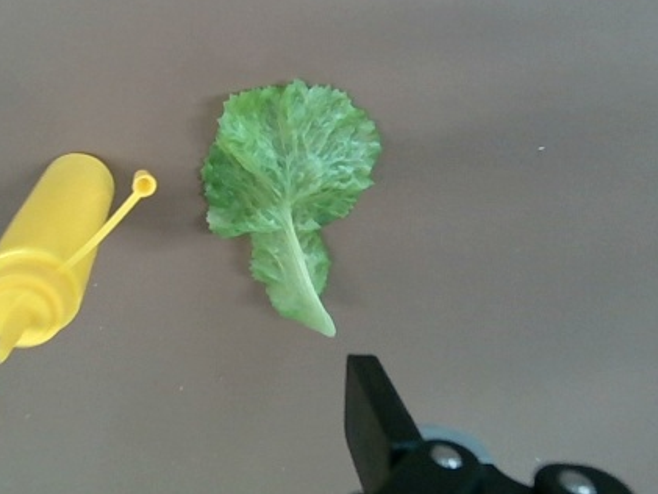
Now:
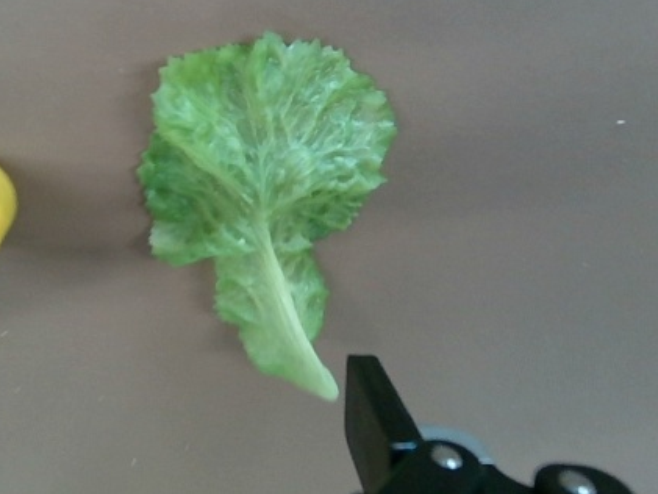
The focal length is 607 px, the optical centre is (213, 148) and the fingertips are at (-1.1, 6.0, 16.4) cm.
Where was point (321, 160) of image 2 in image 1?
[329, 167]
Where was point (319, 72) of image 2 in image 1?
[329, 107]
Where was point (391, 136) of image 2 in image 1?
[378, 152]
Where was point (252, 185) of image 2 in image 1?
[281, 183]
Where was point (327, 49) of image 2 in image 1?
[335, 91]
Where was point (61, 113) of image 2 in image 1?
[150, 128]
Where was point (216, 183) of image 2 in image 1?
[255, 181]
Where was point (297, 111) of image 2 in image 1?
[314, 133]
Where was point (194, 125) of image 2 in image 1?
[245, 140]
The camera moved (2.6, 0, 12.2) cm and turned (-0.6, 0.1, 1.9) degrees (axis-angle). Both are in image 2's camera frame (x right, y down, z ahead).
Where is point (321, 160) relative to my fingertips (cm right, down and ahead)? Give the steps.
Same point in image 1: (329, 167)
Lens distortion: small
With the camera's turn undone = (329, 167) rotated by (0.6, -0.1, -1.9) degrees = (328, 157)
Shift in x = 328 - 321 = 7 px, too small to triangulate
Depth by eye: about 27.1 cm
Right of the camera = (x - centre x) * depth / focal length = (321 - 213) * 27.1 / 607 = 4.8 cm
Down from the camera = (y - centre y) * depth / focal length = (160 - 148) * 27.1 / 607 = 0.5 cm
Offset = (right, down, depth) - fingertips = (4.8, 0.5, 27.1) - (-1.1, 6.0, 16.4) = (5.9, -5.5, 10.7) cm
Is that point where the fingertips would close? no
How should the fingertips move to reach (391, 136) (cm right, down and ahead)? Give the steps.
Same point in image 1: (378, 152)
Lens distortion: small, but the shift is too small to rely on once the turn is undone
Depth by eye: about 27.6 cm
Right of the camera = (x - centre x) * depth / focal length = (391 - 213) * 27.6 / 607 = 8.1 cm
Down from the camera = (y - centre y) * depth / focal length = (136 - 148) * 27.6 / 607 = -0.5 cm
Offset = (right, down, depth) - fingertips = (8.1, -0.5, 27.6) - (-1.1, 6.0, 16.4) = (9.2, -6.5, 11.2) cm
Is that point where the fingertips would close? no
